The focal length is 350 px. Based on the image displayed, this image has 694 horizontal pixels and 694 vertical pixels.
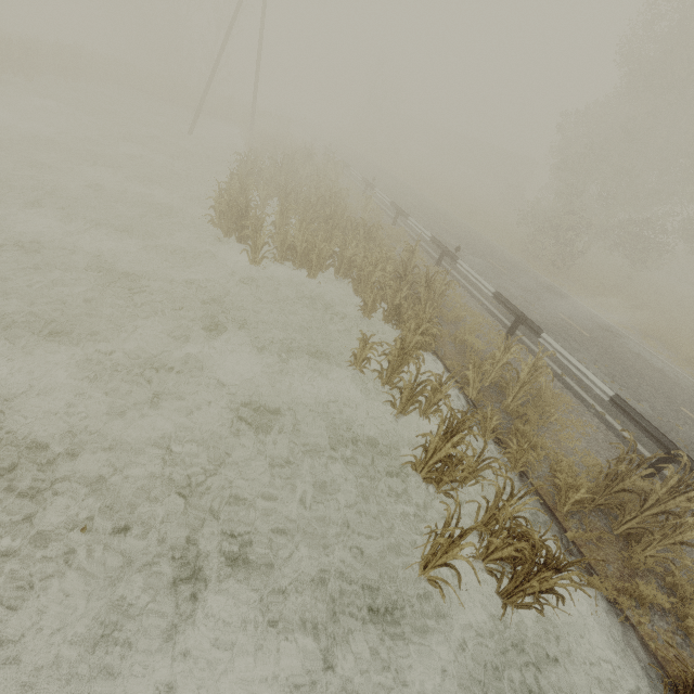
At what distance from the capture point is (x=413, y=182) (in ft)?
111

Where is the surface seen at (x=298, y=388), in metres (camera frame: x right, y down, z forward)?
(-1.05, 0.91, 7.57)

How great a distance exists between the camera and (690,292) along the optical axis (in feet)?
93.1

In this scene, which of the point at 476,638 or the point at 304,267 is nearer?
the point at 476,638

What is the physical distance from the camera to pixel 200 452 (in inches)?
225

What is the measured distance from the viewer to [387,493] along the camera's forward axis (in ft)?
20.1

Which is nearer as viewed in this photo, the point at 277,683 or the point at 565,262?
the point at 277,683

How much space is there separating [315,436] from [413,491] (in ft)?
6.82

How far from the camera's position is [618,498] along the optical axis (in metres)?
6.43

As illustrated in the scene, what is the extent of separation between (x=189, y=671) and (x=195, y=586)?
0.80 metres

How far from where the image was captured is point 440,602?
16.3ft

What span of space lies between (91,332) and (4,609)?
4866 millimetres

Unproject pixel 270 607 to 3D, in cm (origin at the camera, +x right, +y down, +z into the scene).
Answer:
(-96, 326, 434)

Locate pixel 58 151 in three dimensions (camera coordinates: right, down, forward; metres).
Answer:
(-11.77, -7.97, 14.13)

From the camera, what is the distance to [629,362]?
1216 cm

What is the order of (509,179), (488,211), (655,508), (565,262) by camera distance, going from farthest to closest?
1. (509,179)
2. (488,211)
3. (565,262)
4. (655,508)

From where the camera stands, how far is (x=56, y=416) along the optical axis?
18.0 ft

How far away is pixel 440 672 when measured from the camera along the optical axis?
4.32 m

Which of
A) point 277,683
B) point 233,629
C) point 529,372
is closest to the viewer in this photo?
point 277,683

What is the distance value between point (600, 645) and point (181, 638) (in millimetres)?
5741

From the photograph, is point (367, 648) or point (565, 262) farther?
point (565, 262)
